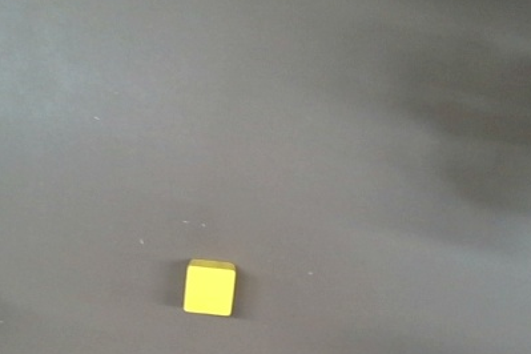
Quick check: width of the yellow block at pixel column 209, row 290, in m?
0.050

